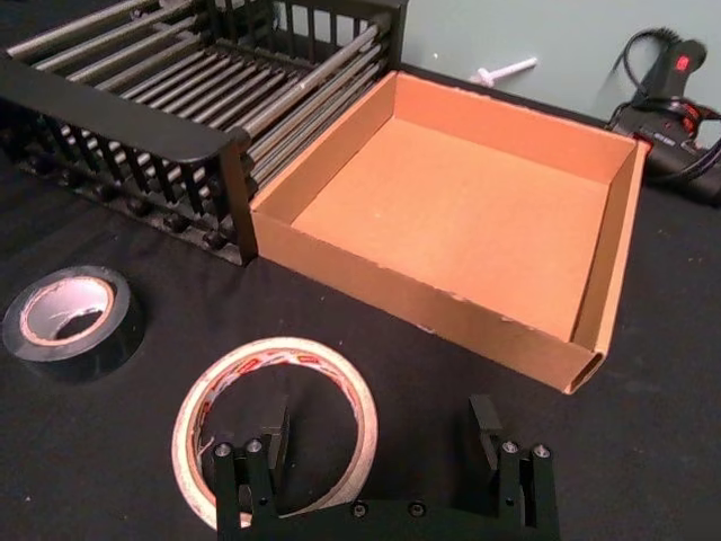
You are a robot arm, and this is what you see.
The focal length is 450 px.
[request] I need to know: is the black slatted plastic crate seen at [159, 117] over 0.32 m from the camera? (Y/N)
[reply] N.
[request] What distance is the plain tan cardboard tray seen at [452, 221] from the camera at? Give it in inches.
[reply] The depth is 12.2 in.
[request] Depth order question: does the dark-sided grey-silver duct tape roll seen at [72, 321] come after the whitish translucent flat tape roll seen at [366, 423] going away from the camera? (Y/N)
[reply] Y.
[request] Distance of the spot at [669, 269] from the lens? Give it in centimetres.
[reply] Around 28.7 cm.
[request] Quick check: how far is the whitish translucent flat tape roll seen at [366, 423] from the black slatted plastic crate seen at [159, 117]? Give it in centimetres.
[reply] Best guess: 18.5 cm.
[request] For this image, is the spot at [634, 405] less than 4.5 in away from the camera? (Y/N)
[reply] N.
